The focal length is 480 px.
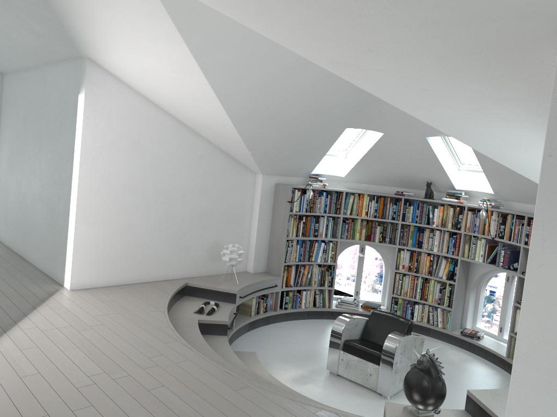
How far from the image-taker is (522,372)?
2.31 metres

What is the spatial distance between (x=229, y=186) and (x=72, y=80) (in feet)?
7.96

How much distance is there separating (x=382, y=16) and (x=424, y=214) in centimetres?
510

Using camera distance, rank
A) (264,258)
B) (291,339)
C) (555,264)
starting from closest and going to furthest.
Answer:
(555,264) < (291,339) < (264,258)

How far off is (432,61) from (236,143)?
3528mm

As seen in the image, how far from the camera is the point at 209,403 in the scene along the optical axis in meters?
3.31

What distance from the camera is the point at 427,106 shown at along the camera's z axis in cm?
337

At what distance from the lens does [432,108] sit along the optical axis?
3.38m

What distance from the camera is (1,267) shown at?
606cm

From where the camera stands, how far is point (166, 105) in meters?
5.77

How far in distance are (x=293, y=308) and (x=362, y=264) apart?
303 centimetres

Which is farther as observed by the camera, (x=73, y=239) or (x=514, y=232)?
(x=514, y=232)

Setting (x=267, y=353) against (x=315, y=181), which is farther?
(x=315, y=181)

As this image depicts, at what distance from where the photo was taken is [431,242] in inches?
288

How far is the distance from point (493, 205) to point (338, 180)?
90.8 inches

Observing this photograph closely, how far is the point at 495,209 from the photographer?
6.56m

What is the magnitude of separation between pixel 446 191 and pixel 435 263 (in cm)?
112

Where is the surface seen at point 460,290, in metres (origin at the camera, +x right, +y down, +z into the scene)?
(2.69, 1.43, 7.10)

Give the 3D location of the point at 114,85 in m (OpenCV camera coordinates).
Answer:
(-1.87, -1.24, 5.51)

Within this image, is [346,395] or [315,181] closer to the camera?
[346,395]

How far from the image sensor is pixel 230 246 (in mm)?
6415

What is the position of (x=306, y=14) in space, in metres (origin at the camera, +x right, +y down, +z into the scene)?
(0.17, -1.09, 2.93)

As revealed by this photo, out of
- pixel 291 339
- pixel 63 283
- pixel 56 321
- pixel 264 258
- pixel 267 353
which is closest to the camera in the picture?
pixel 56 321
